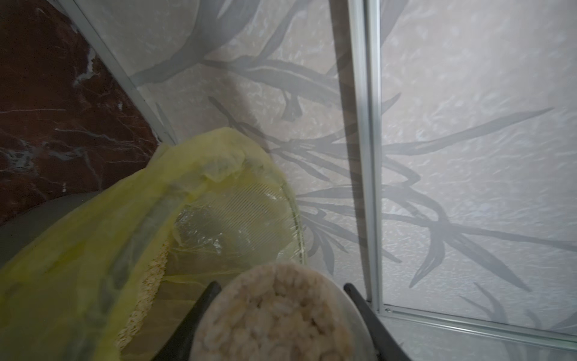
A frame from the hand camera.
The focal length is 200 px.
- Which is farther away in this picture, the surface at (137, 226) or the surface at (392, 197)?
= surface at (392, 197)
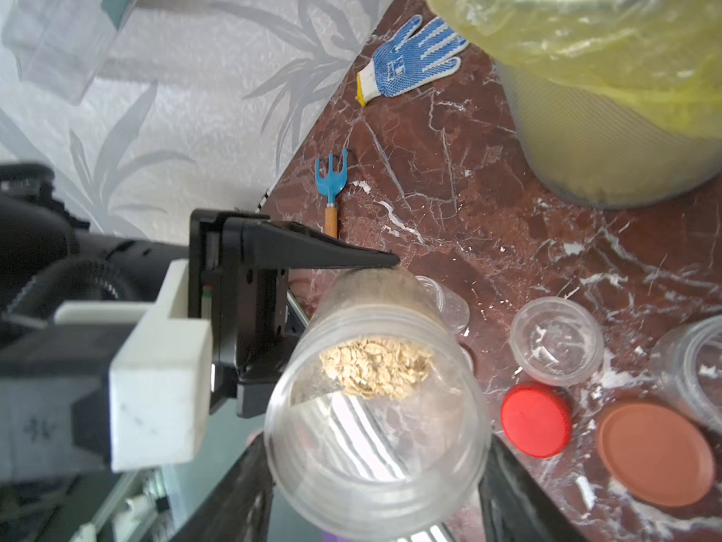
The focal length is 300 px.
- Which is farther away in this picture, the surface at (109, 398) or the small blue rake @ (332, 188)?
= small blue rake @ (332, 188)
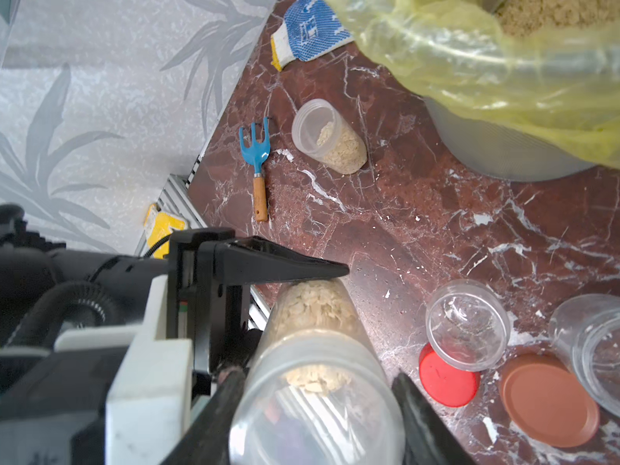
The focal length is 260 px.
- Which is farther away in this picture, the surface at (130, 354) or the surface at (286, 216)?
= surface at (286, 216)
